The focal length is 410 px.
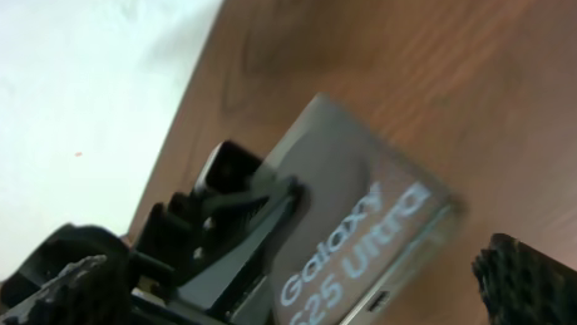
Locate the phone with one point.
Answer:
(359, 240)

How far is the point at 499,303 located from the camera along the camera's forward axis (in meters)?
0.078

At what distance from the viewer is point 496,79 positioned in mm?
385

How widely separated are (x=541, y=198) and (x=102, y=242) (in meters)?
0.380

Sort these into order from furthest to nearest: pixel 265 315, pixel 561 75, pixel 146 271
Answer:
pixel 561 75
pixel 265 315
pixel 146 271

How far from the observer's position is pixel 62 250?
26.7 centimetres

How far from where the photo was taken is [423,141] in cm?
44.7

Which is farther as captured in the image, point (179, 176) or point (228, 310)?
point (179, 176)

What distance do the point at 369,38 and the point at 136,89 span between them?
14.89 inches

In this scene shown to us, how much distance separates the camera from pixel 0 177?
1.965ft

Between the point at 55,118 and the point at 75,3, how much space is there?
19.1 cm

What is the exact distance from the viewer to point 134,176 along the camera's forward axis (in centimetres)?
82.8

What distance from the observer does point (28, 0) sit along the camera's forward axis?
1.390 feet

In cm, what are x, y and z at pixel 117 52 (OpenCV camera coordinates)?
(-23.8, -15.3, 55.3)

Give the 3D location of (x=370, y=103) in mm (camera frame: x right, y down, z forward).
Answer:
(97, -70, 480)

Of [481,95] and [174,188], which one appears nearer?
[481,95]

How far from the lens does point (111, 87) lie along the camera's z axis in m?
0.600

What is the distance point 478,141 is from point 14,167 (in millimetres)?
629
